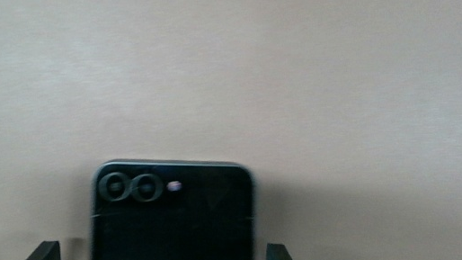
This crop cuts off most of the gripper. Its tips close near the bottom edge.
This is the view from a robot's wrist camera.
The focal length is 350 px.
<question>what depth is the small black flip phone near x=170, y=251 at
(in centimeters) Number only.</question>
<answer>14.8</answer>
<question>What's the lateral misalignment of the small black flip phone near x=170, y=251 relative to the jaws? (in centimeters)</question>
<answer>0.4 to the right</answer>
